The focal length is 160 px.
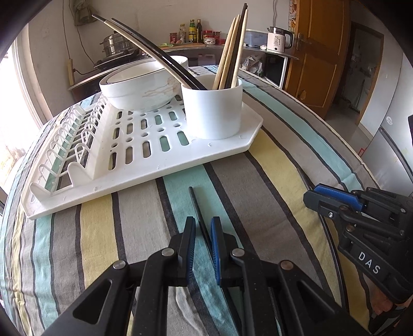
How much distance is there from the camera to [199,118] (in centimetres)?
15.8

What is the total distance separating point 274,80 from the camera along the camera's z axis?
1.19 m

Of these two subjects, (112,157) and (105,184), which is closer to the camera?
(105,184)

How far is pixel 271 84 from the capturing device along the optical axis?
336 millimetres

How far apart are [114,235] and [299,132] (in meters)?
0.28

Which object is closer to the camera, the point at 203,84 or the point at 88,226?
the point at 88,226

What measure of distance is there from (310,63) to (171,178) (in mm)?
1704

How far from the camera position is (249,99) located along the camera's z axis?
0.27m

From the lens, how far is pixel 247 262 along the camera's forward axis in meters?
0.07

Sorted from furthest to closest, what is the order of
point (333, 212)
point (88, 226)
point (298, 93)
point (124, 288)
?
point (298, 93), point (88, 226), point (333, 212), point (124, 288)

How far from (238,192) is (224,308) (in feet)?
0.34

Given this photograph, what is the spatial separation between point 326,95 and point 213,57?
1.35 metres

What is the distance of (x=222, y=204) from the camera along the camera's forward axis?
0.14 m

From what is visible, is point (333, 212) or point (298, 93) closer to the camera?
point (333, 212)

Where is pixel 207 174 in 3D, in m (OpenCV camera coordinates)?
(0.003, -0.007, 0.161)

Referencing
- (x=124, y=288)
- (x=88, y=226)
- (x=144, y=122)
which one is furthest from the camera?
(x=144, y=122)

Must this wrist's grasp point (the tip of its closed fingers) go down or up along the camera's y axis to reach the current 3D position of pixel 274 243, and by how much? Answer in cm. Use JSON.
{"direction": "down", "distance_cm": 1.8}

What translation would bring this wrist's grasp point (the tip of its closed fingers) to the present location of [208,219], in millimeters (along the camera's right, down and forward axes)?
(3, -2, 2)

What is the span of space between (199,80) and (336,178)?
0.22m

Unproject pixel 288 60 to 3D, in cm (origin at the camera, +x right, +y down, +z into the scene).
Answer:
(73.0, -104.2, 92.7)

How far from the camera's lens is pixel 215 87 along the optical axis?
0.545ft

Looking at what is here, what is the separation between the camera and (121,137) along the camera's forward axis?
19.7cm

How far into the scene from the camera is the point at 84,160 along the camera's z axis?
169mm

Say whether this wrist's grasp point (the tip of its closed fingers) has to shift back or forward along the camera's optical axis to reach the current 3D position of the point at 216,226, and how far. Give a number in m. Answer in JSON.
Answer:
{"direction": "back", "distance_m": 0.025}

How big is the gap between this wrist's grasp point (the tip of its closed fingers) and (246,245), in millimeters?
40

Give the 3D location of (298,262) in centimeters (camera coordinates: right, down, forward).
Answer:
(8.0, 7.0, 10.5)

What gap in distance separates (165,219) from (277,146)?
162 mm
